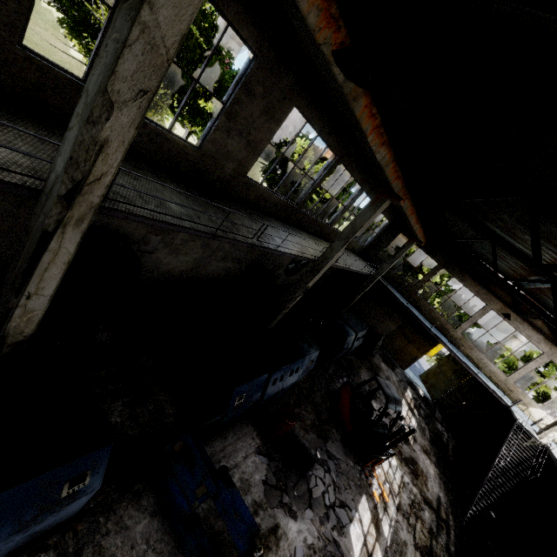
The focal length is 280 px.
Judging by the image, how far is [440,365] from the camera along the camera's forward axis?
73.0ft

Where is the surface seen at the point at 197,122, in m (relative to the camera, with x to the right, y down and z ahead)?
(-4.03, -7.83, 13.95)

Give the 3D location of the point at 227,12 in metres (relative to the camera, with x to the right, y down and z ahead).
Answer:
(-1.03, -5.39, 5.64)

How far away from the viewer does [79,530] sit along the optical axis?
14.8 ft

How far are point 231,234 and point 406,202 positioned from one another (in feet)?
26.5

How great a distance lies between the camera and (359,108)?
219 inches

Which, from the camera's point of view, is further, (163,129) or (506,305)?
(506,305)

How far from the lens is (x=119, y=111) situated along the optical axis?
315 cm

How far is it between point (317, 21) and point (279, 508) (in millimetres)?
9819

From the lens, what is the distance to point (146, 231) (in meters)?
8.38

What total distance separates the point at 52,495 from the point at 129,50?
5419 mm

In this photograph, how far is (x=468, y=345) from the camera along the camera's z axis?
64.3 ft

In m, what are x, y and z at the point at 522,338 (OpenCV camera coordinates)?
(50.24, 12.27, 57.31)

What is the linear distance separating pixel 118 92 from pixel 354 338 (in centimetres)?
1459

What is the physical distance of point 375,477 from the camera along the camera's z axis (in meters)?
10.3

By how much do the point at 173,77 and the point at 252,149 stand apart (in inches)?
344

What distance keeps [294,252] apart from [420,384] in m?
20.4

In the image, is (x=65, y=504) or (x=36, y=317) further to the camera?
(x=36, y=317)

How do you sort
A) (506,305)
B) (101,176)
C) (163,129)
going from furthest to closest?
(506,305) → (163,129) → (101,176)

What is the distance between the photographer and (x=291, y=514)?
7.08 m

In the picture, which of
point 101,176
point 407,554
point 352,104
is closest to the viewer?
point 101,176

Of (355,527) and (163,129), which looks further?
(355,527)

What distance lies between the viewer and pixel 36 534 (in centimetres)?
402
